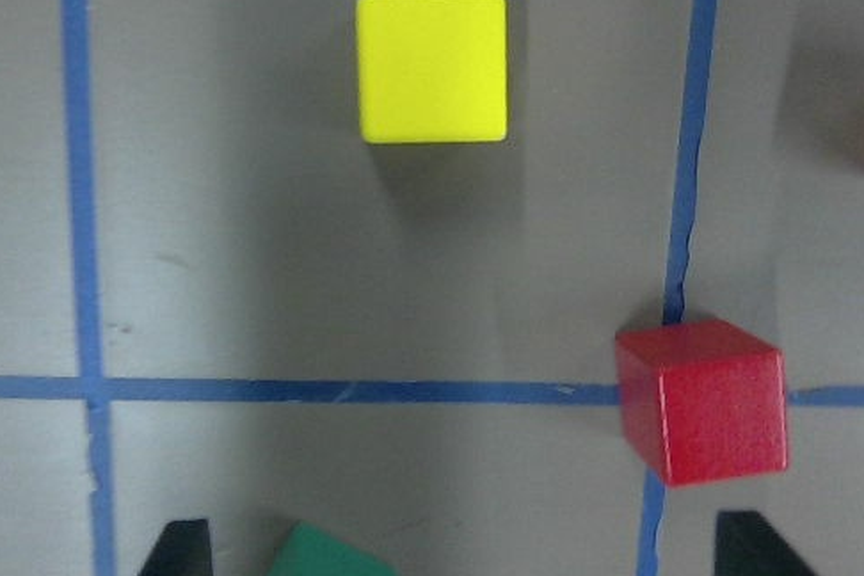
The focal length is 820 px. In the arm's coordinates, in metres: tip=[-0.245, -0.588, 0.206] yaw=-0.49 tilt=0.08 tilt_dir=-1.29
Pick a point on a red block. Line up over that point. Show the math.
Red block: pixel (701, 384)
Going straight down, the gripper lands at: (395, 292)
Error right in the picture ~ 0.119 m
Error up in the picture ~ -0.030 m
Picture right, in the arm's axes = (cos(yaw), sin(yaw)) = (cos(-0.49), sin(-0.49)) = (0.882, -0.471)
Picture up, in the arm's axes = (-sin(yaw), cos(yaw)) = (0.471, 0.882)
Move = error right * picture right + error up * picture up = 0.119 * (0.882, -0.471) + (-0.030) * (0.471, 0.882) = (0.091, -0.083) m
New position = tip + move = (-0.245, -0.588) + (0.091, -0.083) = (-0.154, -0.671) m
Distance to move = sqrt(0.091**2 + (-0.083)**2) = 0.123 m
Lined up already (within 0.02 m)? 0.123 >= 0.02, so no
